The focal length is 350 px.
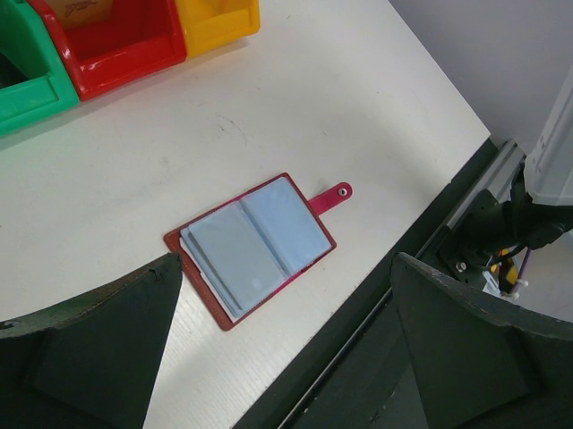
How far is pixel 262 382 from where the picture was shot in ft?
1.017

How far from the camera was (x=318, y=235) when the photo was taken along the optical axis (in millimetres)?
383

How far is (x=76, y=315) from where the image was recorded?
81 millimetres

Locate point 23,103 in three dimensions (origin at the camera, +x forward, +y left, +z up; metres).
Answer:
(0.265, 0.202, 0.089)

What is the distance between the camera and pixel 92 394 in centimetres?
8.3

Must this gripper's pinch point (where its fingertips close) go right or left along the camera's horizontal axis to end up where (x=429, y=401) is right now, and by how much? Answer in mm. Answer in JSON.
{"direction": "right", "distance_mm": 46}

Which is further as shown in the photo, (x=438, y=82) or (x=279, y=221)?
(x=438, y=82)

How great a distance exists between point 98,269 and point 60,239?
0.037 metres

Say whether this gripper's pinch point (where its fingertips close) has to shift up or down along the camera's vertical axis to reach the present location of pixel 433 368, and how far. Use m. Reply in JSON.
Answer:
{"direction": "down", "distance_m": 0.028}

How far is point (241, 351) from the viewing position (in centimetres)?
31.1

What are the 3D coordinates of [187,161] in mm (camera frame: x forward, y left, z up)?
(351, 101, 59)

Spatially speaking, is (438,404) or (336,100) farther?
(336,100)

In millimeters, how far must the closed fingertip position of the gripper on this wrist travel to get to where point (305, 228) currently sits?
230

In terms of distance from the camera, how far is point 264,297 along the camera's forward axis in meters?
0.332

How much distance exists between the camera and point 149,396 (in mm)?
116

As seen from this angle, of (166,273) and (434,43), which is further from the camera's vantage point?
(434,43)

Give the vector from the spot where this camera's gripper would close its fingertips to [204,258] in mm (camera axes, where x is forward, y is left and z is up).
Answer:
(167, 74, -18)

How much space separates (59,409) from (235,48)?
444 millimetres

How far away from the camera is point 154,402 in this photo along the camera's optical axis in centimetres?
26.7

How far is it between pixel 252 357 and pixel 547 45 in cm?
69.5

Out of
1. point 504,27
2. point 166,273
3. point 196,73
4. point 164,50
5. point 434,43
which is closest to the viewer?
point 166,273

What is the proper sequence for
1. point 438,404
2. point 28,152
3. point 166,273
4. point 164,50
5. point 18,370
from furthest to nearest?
point 164,50, point 28,152, point 166,273, point 438,404, point 18,370

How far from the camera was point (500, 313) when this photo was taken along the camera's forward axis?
0.082 m

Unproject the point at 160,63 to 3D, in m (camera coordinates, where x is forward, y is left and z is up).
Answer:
(0.341, 0.125, 0.154)

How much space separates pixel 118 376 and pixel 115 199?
0.797ft

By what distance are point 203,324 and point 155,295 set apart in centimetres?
19.7

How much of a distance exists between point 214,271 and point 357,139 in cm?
28.0
